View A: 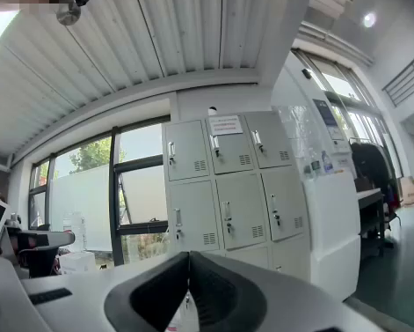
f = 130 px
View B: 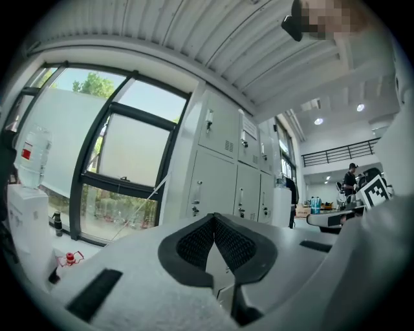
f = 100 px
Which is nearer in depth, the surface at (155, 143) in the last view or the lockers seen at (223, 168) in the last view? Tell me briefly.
the lockers seen at (223, 168) in the last view
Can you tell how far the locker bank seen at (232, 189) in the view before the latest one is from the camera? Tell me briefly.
Looks like 0.8 m.
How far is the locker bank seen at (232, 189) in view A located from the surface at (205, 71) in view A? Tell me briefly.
Roughly 1.6 m.
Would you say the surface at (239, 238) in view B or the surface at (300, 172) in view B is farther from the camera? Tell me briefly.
The more distant is the surface at (300, 172) in view B.
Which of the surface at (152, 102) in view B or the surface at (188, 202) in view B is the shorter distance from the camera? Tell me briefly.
Should be the surface at (188, 202) in view B.
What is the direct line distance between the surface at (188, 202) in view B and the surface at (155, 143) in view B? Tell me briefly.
Looks like 1.0 m.
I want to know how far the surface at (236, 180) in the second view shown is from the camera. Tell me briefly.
Close to 0.6 m.
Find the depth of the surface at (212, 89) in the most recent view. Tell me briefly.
1.3 m or so.
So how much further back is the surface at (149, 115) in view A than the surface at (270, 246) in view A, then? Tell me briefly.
1.1 m.
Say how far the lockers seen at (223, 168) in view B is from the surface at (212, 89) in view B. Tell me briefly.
It's about 1.4 m.
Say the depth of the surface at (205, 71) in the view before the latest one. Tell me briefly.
Its depth is about 1.6 m.
